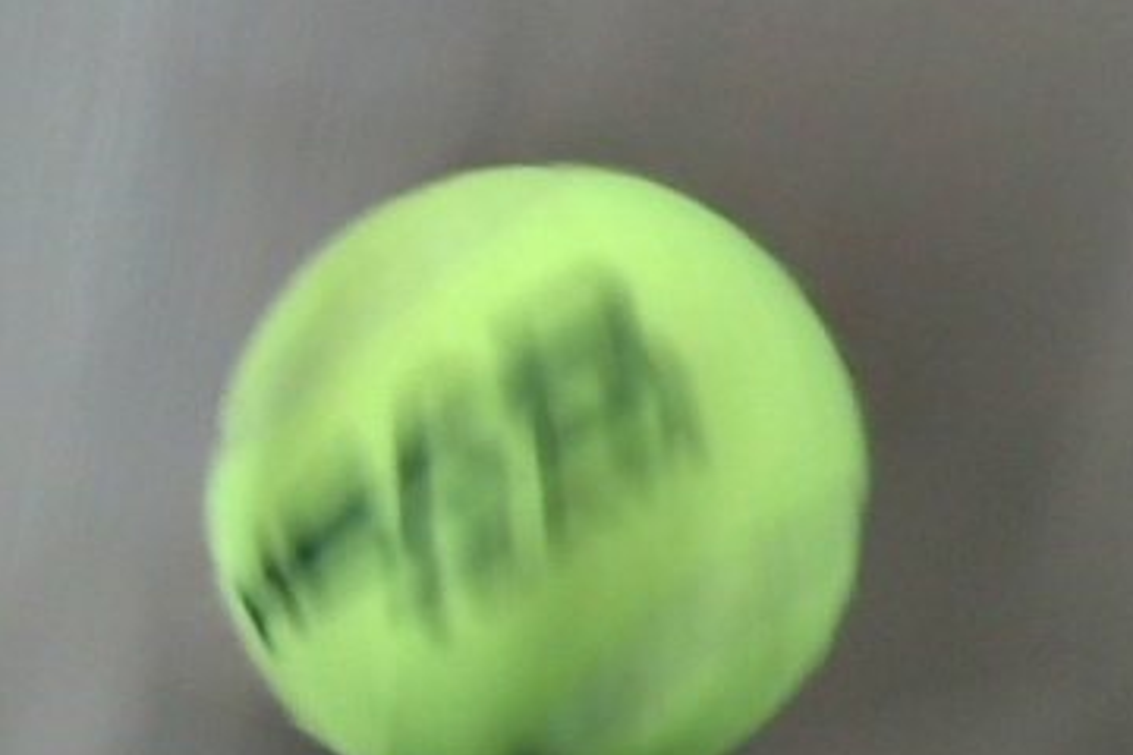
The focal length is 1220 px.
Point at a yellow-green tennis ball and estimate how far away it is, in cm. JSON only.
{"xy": [539, 476], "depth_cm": 11.6}
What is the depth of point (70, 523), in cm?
15.3
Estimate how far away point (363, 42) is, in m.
0.15
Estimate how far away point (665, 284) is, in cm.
12.2
